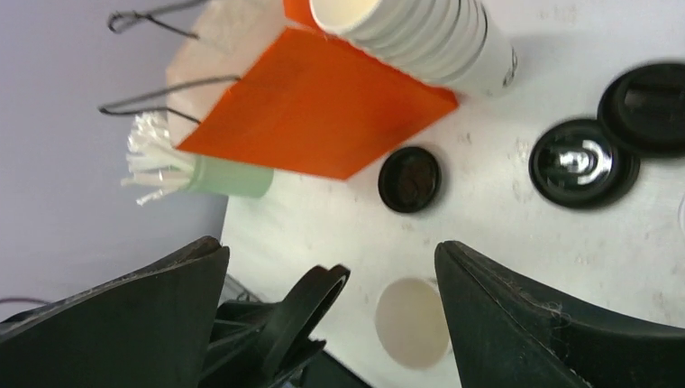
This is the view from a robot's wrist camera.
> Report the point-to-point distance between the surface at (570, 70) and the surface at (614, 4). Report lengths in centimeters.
6.8 cm
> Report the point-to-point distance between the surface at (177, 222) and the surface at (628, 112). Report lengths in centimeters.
79.3 cm
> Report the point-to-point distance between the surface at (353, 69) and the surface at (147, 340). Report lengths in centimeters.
32.1 cm
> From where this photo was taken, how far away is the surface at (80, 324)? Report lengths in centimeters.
6.4 cm
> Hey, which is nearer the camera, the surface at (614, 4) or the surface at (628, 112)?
The surface at (628, 112)
